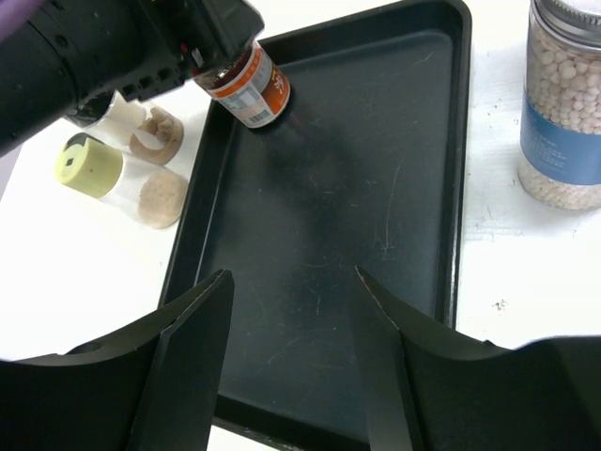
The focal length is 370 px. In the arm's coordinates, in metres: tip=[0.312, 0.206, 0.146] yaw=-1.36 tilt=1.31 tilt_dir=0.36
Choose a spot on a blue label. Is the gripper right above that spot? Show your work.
Blue label: at (566, 155)
Where the gripper would land: (384, 320)
Error right in the image ~ 0.112 m
Error up in the image ~ 0.055 m
Image right, in the arm's axes = (cos(yaw), sin(yaw)) = (cos(-1.36), sin(-1.36)) = (0.209, -0.978)
Image up, in the arm's axes = (-sin(yaw), cos(yaw)) = (0.978, 0.209)
Move = error right * image right + error up * image up = 0.112 * (0.209, -0.978) + 0.055 * (0.978, 0.209) = (0.077, -0.098) m
Target = tip + move = (0.312, 0.206) + (0.077, -0.098) = (0.389, 0.108) m
Distance to move = sqrt(0.077**2 + (-0.098)**2) = 0.125 m
Lined up (within 0.02 m)? 0.125 >= 0.02, so no
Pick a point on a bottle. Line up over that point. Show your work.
Bottle: at (145, 190)
Where the gripper would land: (384, 320)
Error right in the image ~ -0.196 m
Error up in the image ~ 0.127 m
Image right, in the arm's axes = (cos(yaw), sin(yaw)) = (cos(-1.36), sin(-1.36)) = (0.209, -0.978)
Image up, in the arm's axes = (-sin(yaw), cos(yaw)) = (0.978, 0.209)
Move = error right * image right + error up * image up = -0.196 * (0.209, -0.978) + 0.127 * (0.978, 0.209) = (0.083, 0.218) m
Target = tip + move = (0.312, 0.206) + (0.083, 0.218) = (0.395, 0.424) m
Distance to move = sqrt(0.083**2 + 0.218**2) = 0.233 m
Already lined up (within 0.02 m)? 0.233 >= 0.02, so no
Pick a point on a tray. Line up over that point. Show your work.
Tray: at (351, 182)
Where the gripper would land: (384, 320)
Error right in the image ~ -0.015 m
Error up in the image ~ 0.108 m
Image right, in the arm's axes = (cos(yaw), sin(yaw)) = (cos(-1.36), sin(-1.36)) = (0.209, -0.978)
Image up, in the arm's axes = (-sin(yaw), cos(yaw)) = (0.978, 0.209)
Move = error right * image right + error up * image up = -0.015 * (0.209, -0.978) + 0.108 * (0.978, 0.209) = (0.102, 0.037) m
Target = tip + move = (0.312, 0.206) + (0.102, 0.037) = (0.414, 0.243) m
Distance to move = sqrt(0.102**2 + 0.037**2) = 0.109 m
Already lined up (within 0.02 m)? 0.109 >= 0.02, so no
